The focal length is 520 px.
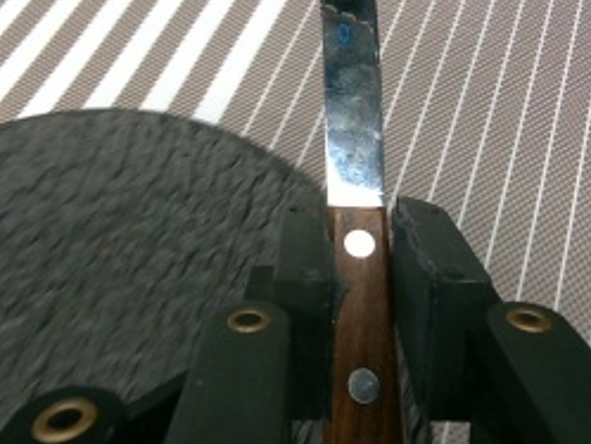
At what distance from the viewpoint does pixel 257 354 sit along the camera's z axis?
0.06 meters

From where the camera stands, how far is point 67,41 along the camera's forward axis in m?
0.23

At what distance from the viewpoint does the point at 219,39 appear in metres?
0.23

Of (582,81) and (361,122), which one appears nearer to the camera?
(361,122)

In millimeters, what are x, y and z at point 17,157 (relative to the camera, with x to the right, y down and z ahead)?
(-95, -22, 180)

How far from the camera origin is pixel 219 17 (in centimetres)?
23.4

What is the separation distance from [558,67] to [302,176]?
131 millimetres

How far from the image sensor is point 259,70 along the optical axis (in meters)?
0.22

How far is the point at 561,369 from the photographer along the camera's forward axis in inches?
2.36

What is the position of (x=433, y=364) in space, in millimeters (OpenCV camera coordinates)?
(20, 21, 75)

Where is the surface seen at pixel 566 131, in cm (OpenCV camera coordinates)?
(10.9, -3.6, 20.2)

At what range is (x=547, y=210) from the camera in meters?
0.19

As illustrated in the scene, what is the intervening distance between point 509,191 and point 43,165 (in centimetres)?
16.7

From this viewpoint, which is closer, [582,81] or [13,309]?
[13,309]

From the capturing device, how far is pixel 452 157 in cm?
19.8

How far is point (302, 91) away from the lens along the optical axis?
0.21m

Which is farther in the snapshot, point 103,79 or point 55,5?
point 55,5

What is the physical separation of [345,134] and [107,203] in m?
0.10

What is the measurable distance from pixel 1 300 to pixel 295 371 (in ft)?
0.44

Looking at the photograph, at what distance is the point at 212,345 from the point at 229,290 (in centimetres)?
9.9

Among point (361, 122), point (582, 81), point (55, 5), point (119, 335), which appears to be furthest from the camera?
point (55, 5)

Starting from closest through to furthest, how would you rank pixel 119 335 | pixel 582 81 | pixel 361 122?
pixel 361 122 < pixel 119 335 < pixel 582 81

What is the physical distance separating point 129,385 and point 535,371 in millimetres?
128
